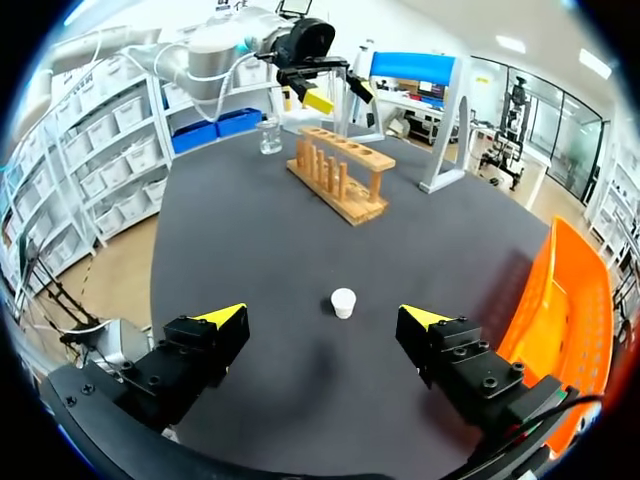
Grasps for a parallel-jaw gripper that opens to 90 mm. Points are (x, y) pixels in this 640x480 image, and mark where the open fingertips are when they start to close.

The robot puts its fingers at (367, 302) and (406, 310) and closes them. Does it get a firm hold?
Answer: No

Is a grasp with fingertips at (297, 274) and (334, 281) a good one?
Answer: No

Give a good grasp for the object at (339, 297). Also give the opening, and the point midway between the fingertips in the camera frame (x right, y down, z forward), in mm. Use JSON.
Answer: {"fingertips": [[321, 309], [363, 307]], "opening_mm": 41, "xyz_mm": [18, 73, 195]}

